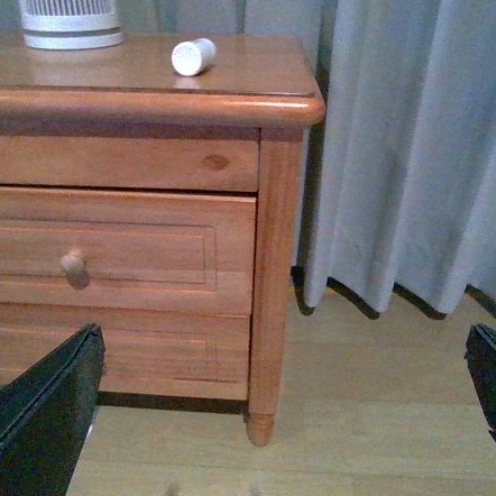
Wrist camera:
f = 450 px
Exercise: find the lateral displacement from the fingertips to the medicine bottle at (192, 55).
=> Should be 6.0 cm to the left.
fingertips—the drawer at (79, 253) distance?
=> I'd put it at 41.8 cm.
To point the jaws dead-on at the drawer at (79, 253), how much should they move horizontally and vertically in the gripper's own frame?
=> Go 18.7 cm to the left and 17.9 cm down.
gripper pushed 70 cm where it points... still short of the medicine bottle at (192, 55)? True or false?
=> false
